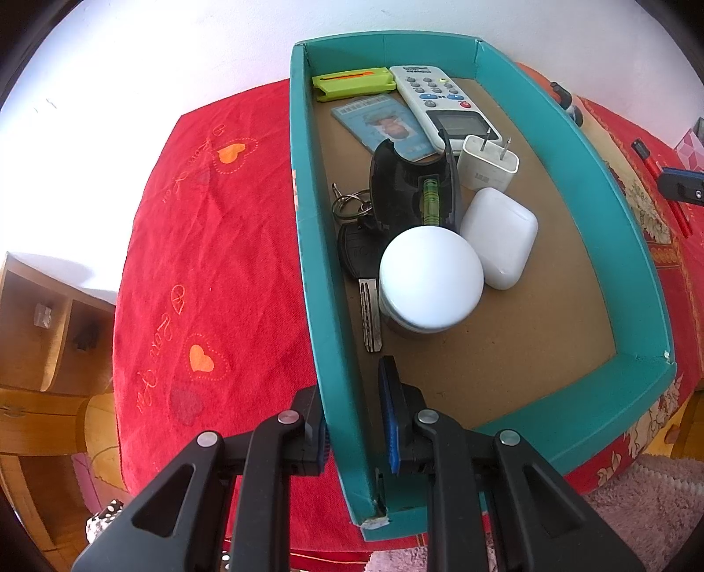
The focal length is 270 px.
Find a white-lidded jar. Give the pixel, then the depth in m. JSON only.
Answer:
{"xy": [431, 274], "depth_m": 0.095}

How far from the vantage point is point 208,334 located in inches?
5.64

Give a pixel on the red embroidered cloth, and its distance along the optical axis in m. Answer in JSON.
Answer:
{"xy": [211, 246], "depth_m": 0.160}

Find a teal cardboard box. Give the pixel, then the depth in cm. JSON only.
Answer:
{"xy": [519, 422], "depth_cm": 10.5}

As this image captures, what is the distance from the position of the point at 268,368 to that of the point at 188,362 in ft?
0.184

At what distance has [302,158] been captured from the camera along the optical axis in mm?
108

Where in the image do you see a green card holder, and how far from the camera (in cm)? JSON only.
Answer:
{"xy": [352, 83], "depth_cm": 17.6}

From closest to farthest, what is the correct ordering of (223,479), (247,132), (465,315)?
(223,479)
(465,315)
(247,132)

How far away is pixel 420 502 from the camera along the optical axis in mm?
69

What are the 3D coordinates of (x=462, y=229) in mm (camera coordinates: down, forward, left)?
(-34, 130, -54)

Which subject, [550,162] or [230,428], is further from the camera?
[550,162]

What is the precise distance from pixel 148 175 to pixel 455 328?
0.305 meters

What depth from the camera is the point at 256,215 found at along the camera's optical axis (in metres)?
0.163

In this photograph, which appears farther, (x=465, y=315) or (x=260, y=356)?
(x=260, y=356)

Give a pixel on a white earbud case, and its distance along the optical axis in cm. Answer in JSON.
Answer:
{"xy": [499, 237], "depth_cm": 12.4}

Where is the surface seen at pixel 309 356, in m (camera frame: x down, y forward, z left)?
(0.032, 0.136, 0.025)

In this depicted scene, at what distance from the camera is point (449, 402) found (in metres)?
0.124

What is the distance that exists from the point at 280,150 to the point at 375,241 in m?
0.112

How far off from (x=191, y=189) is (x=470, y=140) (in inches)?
8.19

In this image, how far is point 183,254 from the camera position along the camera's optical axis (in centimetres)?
16.0

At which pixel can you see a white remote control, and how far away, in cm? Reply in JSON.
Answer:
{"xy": [445, 105], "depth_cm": 15.9}

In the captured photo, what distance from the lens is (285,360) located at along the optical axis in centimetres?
13.7

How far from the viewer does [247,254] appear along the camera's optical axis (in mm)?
156
